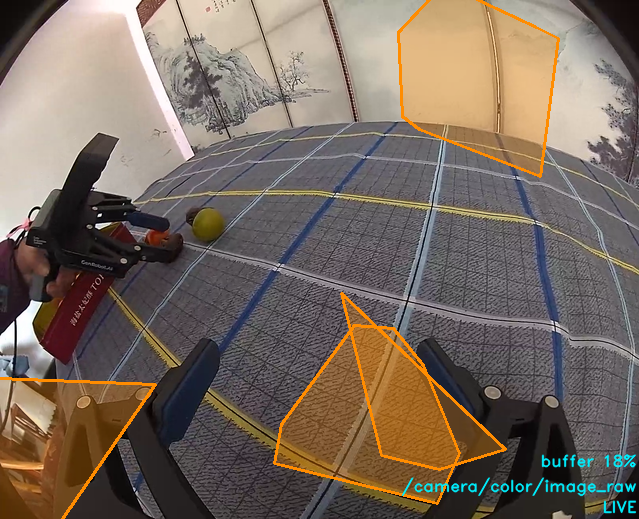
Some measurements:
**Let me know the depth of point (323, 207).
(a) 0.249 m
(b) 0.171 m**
a

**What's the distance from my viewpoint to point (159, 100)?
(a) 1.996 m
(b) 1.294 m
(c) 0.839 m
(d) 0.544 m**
b

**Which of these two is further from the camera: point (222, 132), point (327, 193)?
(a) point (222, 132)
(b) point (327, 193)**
a

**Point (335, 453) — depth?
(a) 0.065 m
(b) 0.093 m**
b

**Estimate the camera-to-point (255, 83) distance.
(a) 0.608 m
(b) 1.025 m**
b

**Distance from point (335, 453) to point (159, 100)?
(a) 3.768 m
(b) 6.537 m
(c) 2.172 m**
c

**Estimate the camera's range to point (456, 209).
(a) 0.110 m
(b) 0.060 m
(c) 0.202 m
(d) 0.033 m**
c

